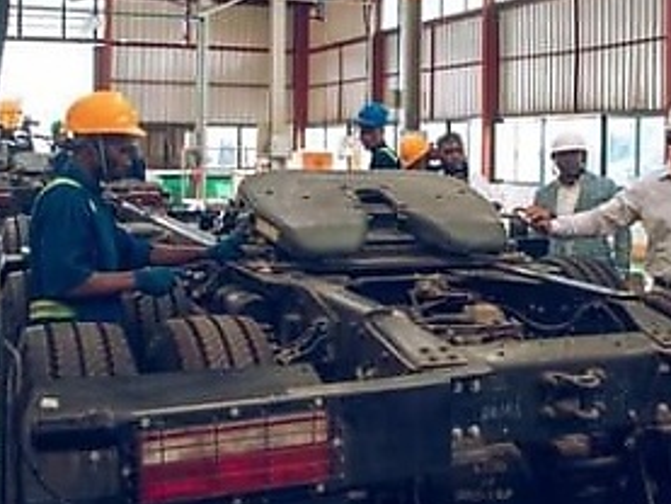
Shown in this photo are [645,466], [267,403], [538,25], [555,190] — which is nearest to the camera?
[267,403]

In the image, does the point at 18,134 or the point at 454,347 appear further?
the point at 18,134

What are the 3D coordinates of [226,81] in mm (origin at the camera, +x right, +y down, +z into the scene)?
(-2548, -4033, 29783)

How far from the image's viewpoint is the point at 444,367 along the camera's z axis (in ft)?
10.5

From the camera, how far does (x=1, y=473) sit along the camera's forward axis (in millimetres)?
4265

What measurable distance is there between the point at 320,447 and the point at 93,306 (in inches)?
66.8

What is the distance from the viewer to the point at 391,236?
466cm

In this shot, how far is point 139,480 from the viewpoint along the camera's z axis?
2786 mm

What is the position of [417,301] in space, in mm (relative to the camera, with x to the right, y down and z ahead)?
(282, 170, 4277)

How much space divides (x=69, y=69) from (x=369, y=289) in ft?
82.6

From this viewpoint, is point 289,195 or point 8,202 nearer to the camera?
point 289,195

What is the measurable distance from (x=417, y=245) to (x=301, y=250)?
507 mm

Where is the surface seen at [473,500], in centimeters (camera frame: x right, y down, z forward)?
(40, 72, 364)

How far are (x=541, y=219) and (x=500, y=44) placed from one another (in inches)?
640

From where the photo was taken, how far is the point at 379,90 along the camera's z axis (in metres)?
26.0

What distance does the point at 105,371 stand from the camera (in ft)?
11.0

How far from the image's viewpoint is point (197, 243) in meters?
5.65

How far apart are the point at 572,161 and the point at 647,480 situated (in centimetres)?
370

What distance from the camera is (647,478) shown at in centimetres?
367

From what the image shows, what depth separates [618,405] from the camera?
3.38 metres

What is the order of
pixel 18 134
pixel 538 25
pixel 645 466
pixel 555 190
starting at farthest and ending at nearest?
pixel 538 25 > pixel 18 134 > pixel 555 190 > pixel 645 466

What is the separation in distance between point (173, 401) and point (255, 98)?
27.4m

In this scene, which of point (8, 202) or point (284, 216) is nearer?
point (284, 216)
